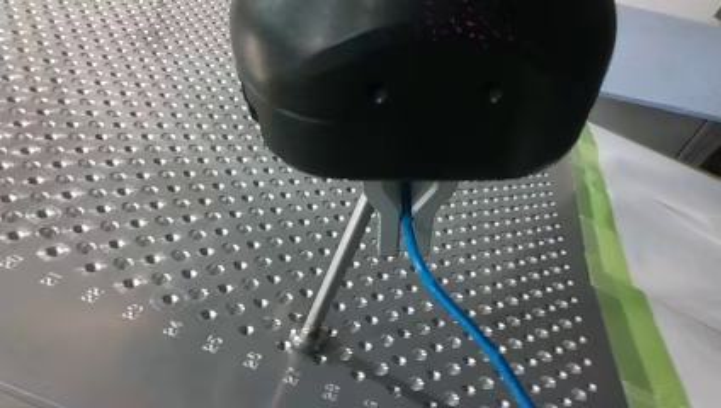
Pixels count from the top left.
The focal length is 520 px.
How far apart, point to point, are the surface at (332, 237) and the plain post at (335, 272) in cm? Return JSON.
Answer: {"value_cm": 10.3}
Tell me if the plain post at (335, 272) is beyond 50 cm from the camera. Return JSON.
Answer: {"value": false}
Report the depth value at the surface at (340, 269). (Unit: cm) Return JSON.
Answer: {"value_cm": 23.4}
